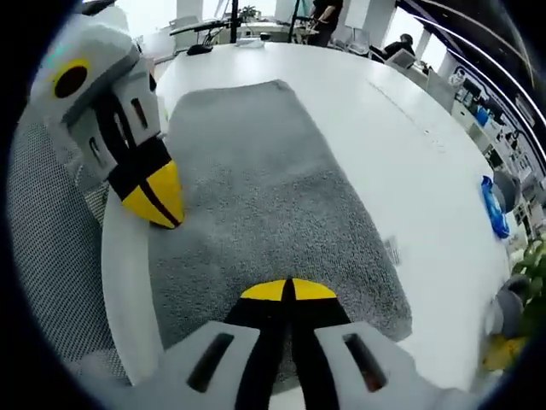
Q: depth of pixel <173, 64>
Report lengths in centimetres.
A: I'd estimate 36.8 cm.
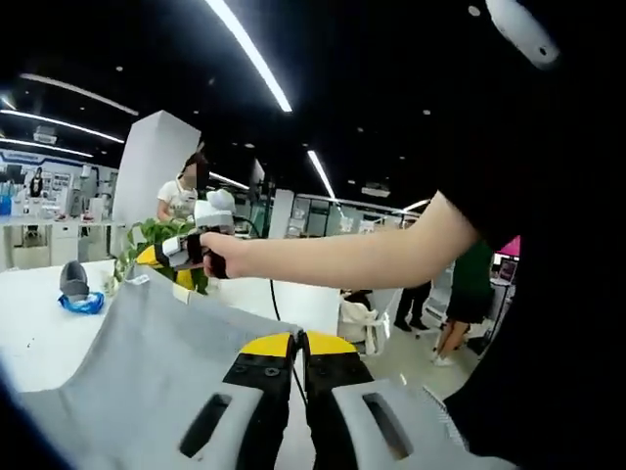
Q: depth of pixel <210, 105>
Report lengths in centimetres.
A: I'd estimate 253.1 cm.
